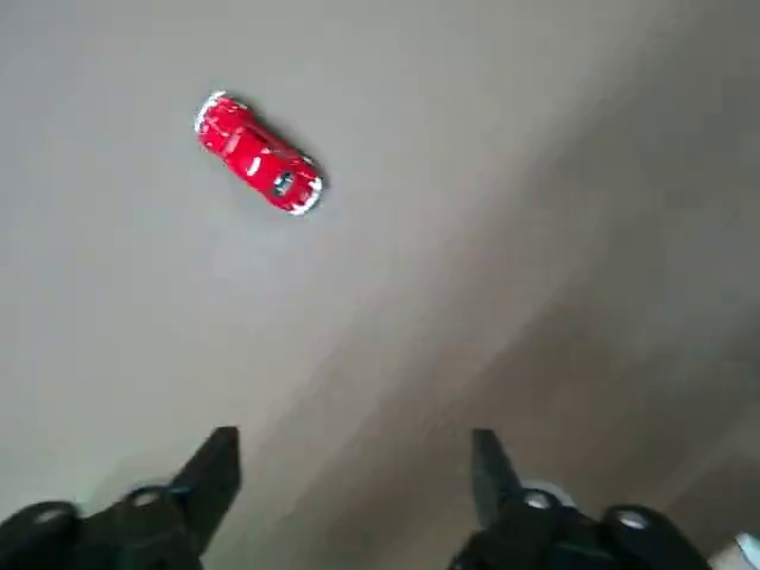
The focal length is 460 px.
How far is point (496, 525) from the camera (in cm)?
9.3
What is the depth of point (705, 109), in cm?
33.7
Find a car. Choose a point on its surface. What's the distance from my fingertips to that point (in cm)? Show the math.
Where the fingertips would meet: at (357, 441), depth ≈ 15.6 cm
Car: at (258, 153), depth ≈ 36.6 cm
Forward = object depth - fingertip depth = 36.6 - 15.6 = 21.0 cm
Right of the fingertips ≈ -9.0 cm
Down from the fingertips ≈ -16.1 cm
Total distance = sqrt(forward^2 + right^2 + down^2) = sqrt(21.0^2 + (-9.0)^2 + (-16.1)^2) = 28.0 cm
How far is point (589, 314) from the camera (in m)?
0.392
